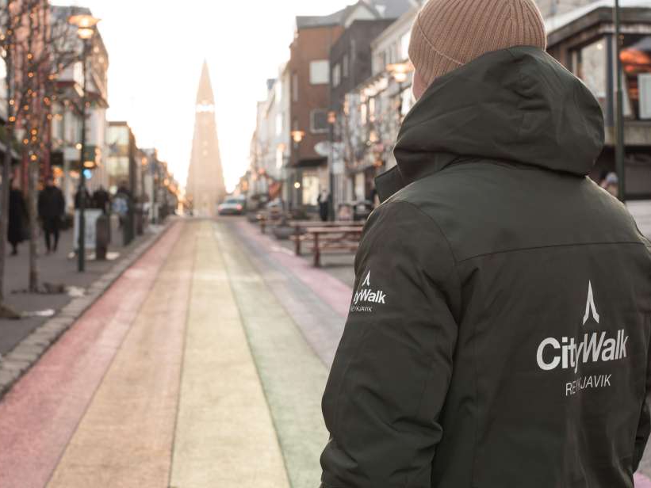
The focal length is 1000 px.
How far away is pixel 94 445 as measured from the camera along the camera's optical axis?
595 centimetres

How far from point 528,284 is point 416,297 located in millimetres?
220

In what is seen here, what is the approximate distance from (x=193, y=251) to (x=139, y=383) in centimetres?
2080

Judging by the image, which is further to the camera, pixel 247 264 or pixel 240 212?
pixel 240 212

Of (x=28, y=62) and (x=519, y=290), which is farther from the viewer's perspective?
(x=28, y=62)

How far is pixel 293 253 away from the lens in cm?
2769

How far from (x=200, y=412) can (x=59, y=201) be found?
20.3 meters

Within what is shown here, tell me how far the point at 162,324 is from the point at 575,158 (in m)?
10.4

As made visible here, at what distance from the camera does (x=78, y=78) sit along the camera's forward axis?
57283mm

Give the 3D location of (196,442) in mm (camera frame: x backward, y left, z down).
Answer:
(-6026, 778, 1195)

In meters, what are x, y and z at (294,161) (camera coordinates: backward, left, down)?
(-70.97, 2.19, -5.86)

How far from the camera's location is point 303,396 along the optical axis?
754 centimetres

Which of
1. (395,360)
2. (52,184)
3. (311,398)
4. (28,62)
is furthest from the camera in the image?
(52,184)

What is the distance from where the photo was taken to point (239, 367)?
883 centimetres

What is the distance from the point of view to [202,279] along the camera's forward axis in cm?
1880

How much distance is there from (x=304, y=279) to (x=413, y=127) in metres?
16.9

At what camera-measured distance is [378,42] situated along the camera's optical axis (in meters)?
54.5

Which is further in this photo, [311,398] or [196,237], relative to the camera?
[196,237]

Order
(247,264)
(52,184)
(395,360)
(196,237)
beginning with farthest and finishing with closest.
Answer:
(196,237)
(52,184)
(247,264)
(395,360)

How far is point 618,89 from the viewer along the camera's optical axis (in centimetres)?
1711

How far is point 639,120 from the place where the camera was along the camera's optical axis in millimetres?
26058

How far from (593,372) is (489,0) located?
2.36 feet

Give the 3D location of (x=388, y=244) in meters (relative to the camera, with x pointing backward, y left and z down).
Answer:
(-1.70, -0.11, 0.00)
